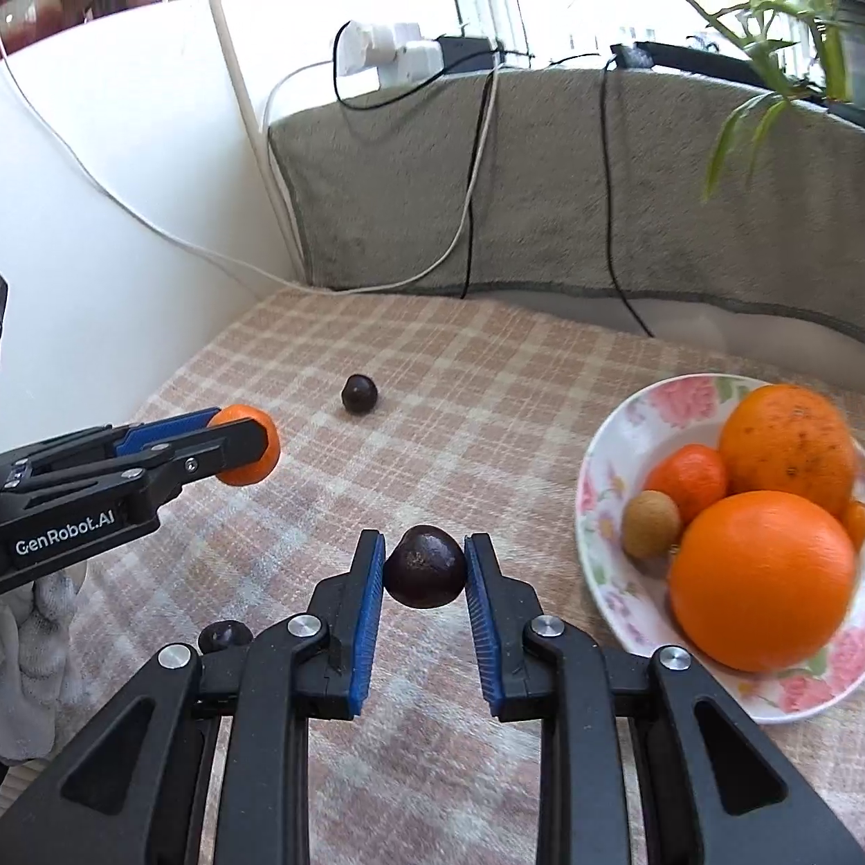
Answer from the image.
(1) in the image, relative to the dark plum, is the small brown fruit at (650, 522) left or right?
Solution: right
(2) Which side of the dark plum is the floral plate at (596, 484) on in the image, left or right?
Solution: right
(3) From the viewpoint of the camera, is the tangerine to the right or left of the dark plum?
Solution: right
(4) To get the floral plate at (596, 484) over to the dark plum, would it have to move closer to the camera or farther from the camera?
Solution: closer
